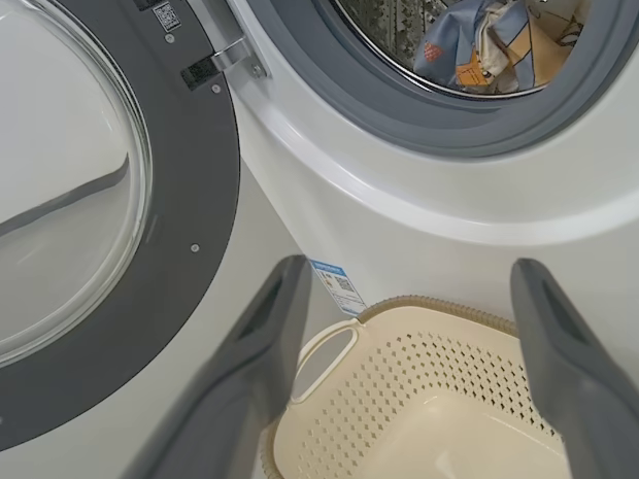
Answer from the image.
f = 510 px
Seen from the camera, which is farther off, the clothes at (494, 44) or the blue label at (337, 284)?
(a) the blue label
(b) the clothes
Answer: a
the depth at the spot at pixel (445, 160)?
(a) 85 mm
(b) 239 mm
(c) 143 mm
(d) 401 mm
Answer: d
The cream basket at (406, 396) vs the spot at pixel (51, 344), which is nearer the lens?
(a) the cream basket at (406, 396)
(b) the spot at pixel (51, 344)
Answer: b
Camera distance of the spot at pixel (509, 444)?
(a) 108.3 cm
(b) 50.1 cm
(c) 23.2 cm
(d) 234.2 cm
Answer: b
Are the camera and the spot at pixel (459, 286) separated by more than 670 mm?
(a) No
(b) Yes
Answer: a
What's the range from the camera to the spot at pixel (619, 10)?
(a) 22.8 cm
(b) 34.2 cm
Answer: a
